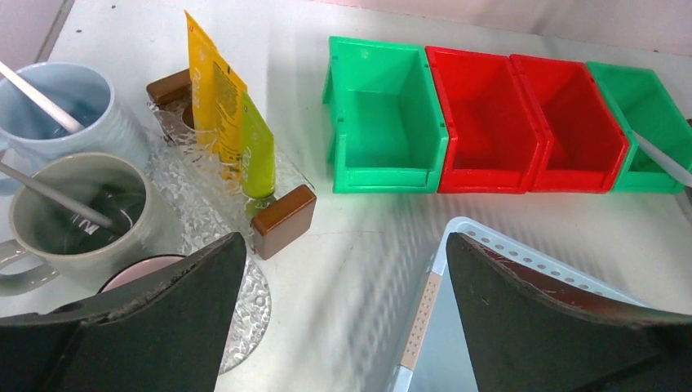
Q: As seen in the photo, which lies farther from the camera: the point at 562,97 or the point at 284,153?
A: I think the point at 562,97.
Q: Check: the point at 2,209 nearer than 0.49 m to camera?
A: yes
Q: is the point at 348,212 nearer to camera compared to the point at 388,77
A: yes
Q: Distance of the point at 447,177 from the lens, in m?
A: Around 0.394 m.
